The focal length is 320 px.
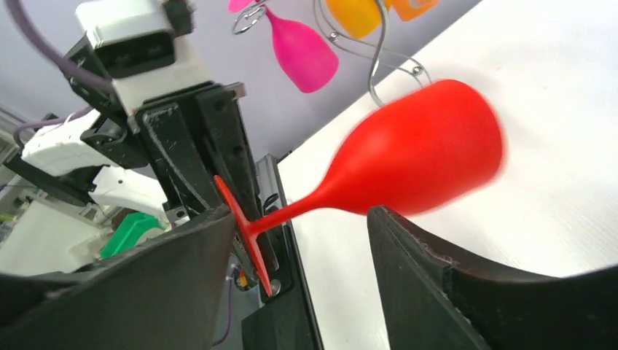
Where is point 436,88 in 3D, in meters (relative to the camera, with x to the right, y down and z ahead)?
(0.081, -0.052, 0.194)

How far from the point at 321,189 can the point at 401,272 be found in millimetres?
93

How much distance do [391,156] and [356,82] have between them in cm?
62.7

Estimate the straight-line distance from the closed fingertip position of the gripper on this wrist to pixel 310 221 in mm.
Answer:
452

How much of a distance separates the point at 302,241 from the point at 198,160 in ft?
1.330

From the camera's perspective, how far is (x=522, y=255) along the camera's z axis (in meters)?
0.351

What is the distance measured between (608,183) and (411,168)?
31.4 cm

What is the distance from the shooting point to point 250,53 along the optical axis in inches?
26.12

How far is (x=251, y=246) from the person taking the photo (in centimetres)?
18.8

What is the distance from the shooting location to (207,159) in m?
0.210

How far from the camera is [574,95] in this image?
0.413 meters

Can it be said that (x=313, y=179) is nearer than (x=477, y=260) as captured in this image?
No

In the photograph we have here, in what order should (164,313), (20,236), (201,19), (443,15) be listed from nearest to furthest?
(164,313) → (201,19) → (443,15) → (20,236)

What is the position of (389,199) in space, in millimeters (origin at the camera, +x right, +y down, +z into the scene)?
(49, 15, 184)

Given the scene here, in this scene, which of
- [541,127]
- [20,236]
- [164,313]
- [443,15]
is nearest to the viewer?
[164,313]

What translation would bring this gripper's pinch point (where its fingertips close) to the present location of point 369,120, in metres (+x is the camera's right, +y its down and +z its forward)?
(0.041, -0.051, 0.046)

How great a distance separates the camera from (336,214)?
56.4 cm

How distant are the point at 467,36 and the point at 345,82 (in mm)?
270

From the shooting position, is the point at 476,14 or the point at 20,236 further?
the point at 20,236

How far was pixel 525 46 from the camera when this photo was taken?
50.9cm

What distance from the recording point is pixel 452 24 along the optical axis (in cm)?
70.0

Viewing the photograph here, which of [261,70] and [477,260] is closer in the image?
[477,260]

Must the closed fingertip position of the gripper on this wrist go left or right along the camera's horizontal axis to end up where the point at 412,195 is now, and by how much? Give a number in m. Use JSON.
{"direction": "right", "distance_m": 0.064}

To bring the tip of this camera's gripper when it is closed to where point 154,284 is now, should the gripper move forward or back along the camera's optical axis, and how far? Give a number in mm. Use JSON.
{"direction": "back", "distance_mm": 76}

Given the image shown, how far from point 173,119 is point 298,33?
31.4 centimetres

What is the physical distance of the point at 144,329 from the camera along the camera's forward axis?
2.72 inches

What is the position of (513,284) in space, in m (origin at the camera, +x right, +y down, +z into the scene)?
(0.032, 0.017, 0.049)
